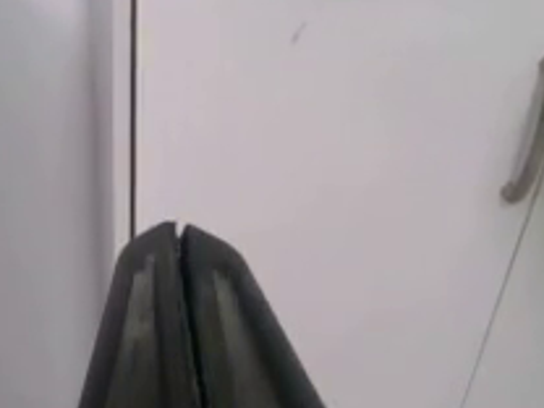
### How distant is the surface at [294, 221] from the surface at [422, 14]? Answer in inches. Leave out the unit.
5.3

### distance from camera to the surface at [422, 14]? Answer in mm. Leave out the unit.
477

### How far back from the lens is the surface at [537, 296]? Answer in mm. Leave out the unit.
621

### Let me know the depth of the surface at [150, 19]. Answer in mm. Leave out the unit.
441

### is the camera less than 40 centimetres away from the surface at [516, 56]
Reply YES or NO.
NO.

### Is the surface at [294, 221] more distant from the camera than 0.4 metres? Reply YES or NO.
YES.

